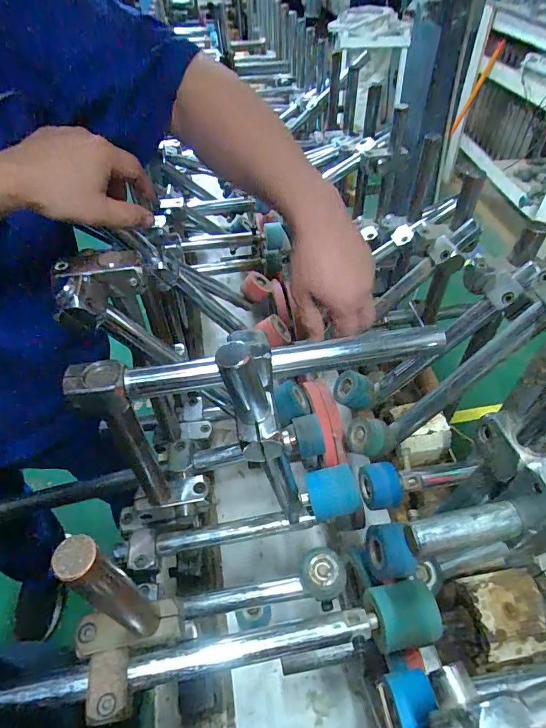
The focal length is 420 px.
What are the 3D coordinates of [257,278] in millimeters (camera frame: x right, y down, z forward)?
(-27, -146, 725)

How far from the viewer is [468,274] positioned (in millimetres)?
482

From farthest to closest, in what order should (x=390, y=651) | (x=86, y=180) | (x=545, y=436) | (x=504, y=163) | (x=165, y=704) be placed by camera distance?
(x=504, y=163) > (x=165, y=704) > (x=86, y=180) > (x=390, y=651) > (x=545, y=436)

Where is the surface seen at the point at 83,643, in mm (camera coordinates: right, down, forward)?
(-155, 229, 346)

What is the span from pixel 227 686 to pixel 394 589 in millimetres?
341

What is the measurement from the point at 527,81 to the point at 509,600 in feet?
8.156

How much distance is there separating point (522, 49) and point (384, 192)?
1.942m

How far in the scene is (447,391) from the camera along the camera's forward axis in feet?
1.528

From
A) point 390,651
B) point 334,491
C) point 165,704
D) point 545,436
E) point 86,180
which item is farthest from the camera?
point 165,704

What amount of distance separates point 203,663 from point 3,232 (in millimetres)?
409

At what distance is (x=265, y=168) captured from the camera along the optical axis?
1.064m

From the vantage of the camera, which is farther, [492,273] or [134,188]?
[492,273]

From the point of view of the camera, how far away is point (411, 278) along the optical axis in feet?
1.976

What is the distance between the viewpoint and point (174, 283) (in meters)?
0.517

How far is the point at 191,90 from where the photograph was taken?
0.754 meters

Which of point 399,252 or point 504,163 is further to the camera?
point 504,163

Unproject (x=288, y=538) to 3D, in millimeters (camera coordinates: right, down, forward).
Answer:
(26, 285, 691)

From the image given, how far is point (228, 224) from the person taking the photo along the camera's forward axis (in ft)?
3.119

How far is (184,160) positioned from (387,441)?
74.0 cm

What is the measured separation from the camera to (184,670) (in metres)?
0.341

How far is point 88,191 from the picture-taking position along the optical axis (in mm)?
409

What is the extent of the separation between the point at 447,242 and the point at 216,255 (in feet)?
1.406

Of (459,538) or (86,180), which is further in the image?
(86,180)
